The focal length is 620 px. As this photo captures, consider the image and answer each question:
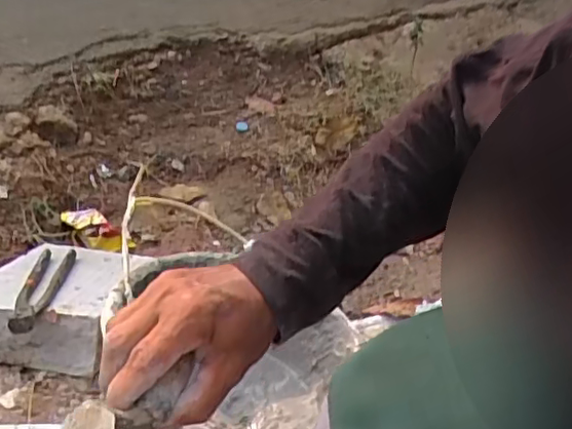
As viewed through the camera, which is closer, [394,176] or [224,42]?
[394,176]

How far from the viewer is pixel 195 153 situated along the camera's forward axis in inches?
51.97

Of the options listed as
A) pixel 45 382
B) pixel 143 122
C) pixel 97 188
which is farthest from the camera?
pixel 143 122

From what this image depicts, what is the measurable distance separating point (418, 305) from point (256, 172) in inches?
17.43

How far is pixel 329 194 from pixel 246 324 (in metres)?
0.107

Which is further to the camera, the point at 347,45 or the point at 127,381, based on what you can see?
the point at 347,45

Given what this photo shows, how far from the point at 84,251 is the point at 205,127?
55.8 cm

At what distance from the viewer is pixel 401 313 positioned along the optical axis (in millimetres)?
1031

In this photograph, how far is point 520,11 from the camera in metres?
2.115

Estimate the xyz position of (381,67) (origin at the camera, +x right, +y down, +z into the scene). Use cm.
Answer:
(25.1, -38.8, 163.2)

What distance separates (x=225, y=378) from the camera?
0.371 m

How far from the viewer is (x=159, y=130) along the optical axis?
1348mm

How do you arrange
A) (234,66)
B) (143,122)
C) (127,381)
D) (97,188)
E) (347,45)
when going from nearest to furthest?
(127,381) < (97,188) < (143,122) < (234,66) < (347,45)

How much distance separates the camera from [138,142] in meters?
1.299

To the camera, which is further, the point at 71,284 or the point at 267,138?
the point at 267,138

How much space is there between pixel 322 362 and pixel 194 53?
1060mm

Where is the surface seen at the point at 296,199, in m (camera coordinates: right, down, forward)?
(0.021, -0.030, 1.268)

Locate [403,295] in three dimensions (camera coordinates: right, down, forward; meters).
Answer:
(0.204, 0.140, 1.078)

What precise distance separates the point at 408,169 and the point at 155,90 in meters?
1.110

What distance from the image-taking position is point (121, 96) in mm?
1379

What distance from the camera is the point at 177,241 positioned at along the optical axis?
110.5 cm

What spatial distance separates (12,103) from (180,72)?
41.9cm

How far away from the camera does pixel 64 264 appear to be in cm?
86.9
